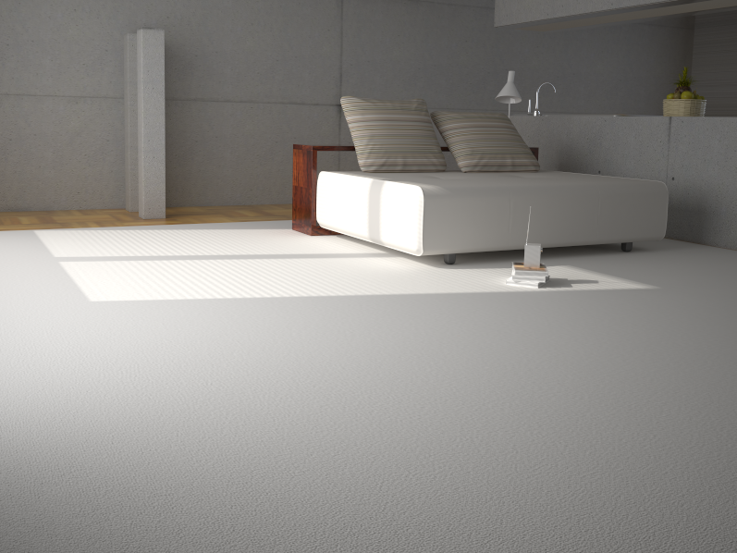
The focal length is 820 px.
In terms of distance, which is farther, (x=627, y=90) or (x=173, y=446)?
(x=627, y=90)

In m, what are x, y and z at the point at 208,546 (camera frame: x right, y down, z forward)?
(-0.34, 0.58, 1.79)

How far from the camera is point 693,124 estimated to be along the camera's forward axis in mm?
6528

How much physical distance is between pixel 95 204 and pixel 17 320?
457cm

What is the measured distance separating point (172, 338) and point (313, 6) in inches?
241

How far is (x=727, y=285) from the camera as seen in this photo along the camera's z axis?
4866 mm

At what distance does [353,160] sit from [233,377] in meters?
6.51

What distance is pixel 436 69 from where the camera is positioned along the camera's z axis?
950 cm

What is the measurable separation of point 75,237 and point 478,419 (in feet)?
14.6

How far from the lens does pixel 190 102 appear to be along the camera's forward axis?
8.23 m

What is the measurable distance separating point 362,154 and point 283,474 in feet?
14.4

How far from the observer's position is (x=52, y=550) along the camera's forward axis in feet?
5.77

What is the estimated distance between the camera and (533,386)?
2.92m

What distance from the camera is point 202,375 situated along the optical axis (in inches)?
116

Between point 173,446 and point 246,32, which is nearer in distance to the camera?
point 173,446

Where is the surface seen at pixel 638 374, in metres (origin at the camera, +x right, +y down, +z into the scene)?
(1.01, 0.36, 3.09)

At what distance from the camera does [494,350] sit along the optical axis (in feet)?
11.0

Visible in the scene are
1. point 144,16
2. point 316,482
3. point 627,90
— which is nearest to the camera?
point 316,482

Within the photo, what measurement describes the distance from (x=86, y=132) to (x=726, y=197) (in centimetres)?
575

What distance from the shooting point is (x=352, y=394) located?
278cm

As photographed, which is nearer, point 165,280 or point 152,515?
point 152,515

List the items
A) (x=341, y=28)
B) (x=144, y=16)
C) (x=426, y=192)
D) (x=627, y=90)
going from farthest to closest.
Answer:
(x=627, y=90)
(x=341, y=28)
(x=144, y=16)
(x=426, y=192)

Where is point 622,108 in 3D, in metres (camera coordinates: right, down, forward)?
(3.44, -2.27, 10.95)
